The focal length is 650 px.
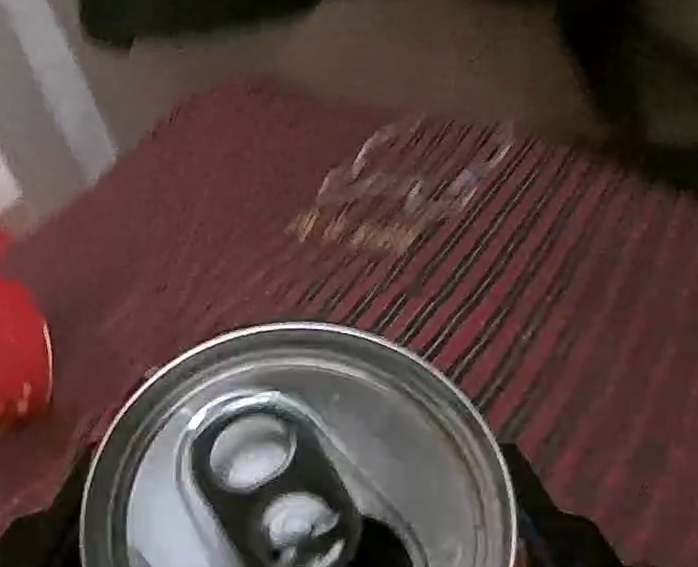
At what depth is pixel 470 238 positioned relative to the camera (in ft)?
1.050

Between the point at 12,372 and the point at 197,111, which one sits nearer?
the point at 12,372

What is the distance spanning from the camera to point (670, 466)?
18.8 cm

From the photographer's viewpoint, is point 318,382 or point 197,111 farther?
point 197,111

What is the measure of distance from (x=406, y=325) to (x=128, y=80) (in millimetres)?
597

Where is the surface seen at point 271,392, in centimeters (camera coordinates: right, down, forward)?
(-1.1, 1.5, 8.9)

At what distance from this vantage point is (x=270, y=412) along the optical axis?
0.088 metres

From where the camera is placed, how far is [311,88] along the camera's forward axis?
0.518m

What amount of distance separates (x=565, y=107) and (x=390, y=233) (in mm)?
136

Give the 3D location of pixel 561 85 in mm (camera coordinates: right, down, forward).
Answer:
(128, -117, 356)

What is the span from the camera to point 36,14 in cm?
73.0

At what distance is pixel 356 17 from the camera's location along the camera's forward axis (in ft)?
1.431

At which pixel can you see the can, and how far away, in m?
[301, 536], 0.077 m

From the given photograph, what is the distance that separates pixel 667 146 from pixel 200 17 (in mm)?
380

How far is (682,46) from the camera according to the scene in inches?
11.21

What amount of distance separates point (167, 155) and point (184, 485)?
1.568ft

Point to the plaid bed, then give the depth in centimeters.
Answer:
(673,330), 23.3 centimeters

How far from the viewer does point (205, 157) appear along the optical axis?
49.2 centimetres

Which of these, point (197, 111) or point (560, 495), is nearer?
point (560, 495)
